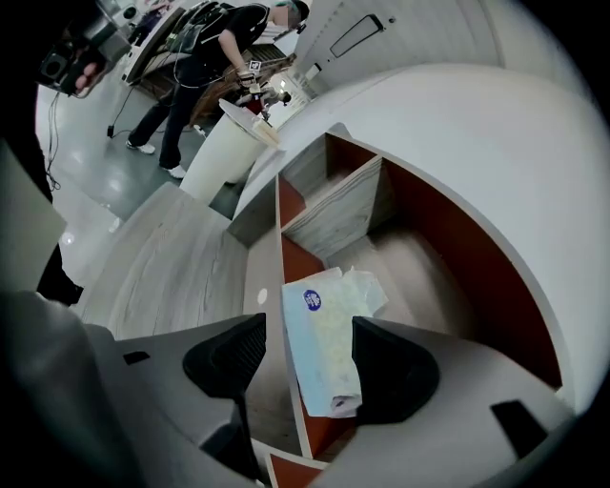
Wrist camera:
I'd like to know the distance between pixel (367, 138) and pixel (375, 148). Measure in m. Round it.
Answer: Looks like 0.40 metres.
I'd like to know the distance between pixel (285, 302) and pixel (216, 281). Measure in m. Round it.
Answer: Looks like 0.41 metres.
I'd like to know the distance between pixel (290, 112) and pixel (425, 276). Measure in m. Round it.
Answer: Looks like 5.14 metres.
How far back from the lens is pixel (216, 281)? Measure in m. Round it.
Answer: Roughly 0.44 metres from the viewpoint.
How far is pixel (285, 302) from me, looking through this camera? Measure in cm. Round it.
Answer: The camera is 15 centimetres from pixel (285, 302).
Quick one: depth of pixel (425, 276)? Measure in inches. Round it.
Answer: It's 7 inches away.
